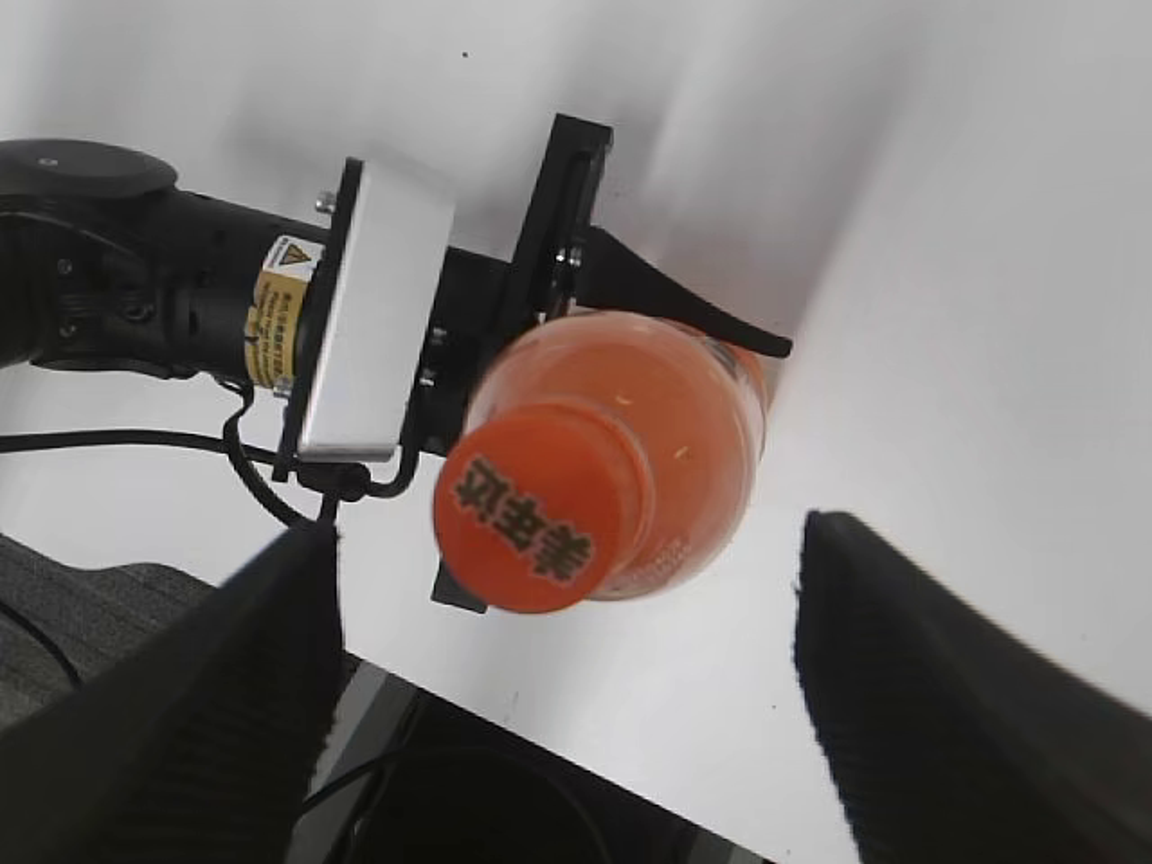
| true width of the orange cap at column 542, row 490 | 34 mm |
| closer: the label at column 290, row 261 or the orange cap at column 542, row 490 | the orange cap |
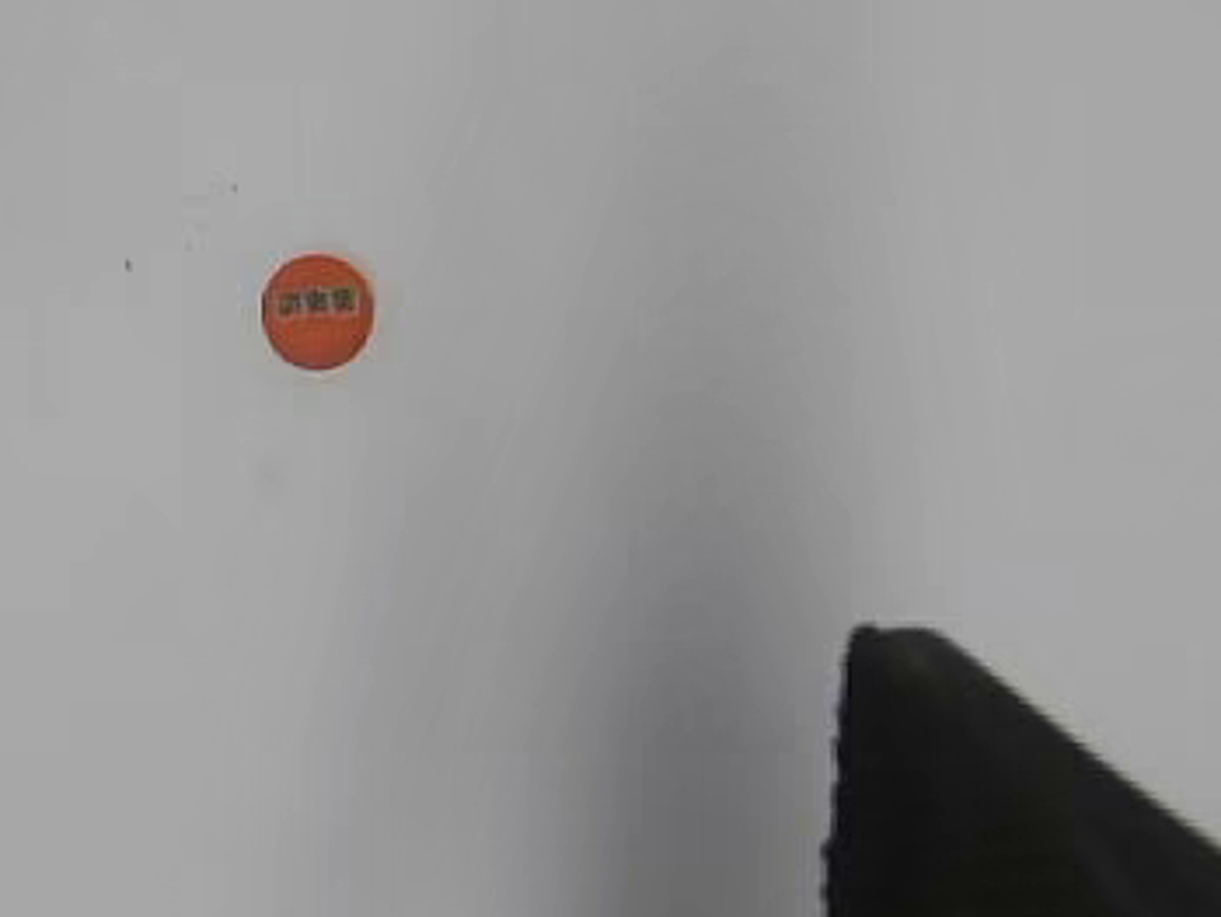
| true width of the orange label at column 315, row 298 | 29 mm |
